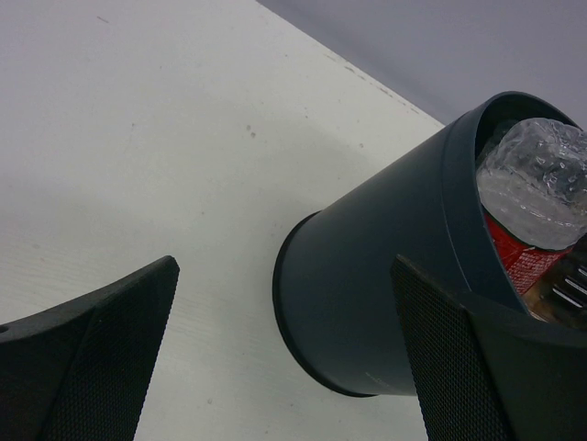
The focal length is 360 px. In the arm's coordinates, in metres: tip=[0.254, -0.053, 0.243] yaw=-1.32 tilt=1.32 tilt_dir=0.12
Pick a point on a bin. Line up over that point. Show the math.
Bin: at (376, 277)
Where the gripper would land: (176, 345)
Offset right in the picture ≈ 0.106 m
Offset up in the picture ≈ 0.036 m
Picture right, in the arm's axes = (cos(yaw), sin(yaw)) = (cos(-1.32), sin(-1.32)) = (0.248, -0.969)
Picture up, in the arm's axes = (-sin(yaw), cos(yaw)) = (0.969, 0.248)
Move = offset right × picture right + offset up × picture up = 0.106 × (0.248, -0.969) + 0.036 × (0.969, 0.248) = (0.061, -0.094) m
Goal = tip + move = (0.254, -0.053) + (0.061, -0.094) = (0.315, -0.147) m
Length of the move = √(0.061² + (-0.094)²) = 0.112 m
Already lined up (within 0.02 m)? 0.112 ≥ 0.02, so no
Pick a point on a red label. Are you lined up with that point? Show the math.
Red label: at (525, 262)
Where the gripper would land: (176, 345)
Offset right in the picture ≈ 0.143 m
Offset up in the picture ≈ 0.025 m
Picture right, in the arm's axes = (cos(yaw), sin(yaw)) = (cos(-1.32), sin(-1.32)) = (0.248, -0.969)
Picture up, in the arm's axes = (-sin(yaw), cos(yaw)) = (0.969, 0.248)
Move = offset right × picture right + offset up × picture up = 0.143 × (0.248, -0.969) + 0.025 × (0.969, 0.248) = (0.060, -0.132) m
Goal = tip + move = (0.254, -0.053) + (0.060, -0.132) = (0.314, -0.185) m
Length of the move = √(0.060² + (-0.132)²) = 0.145 m
Lined up (within 0.02 m)? 0.145 ≥ 0.02, so no
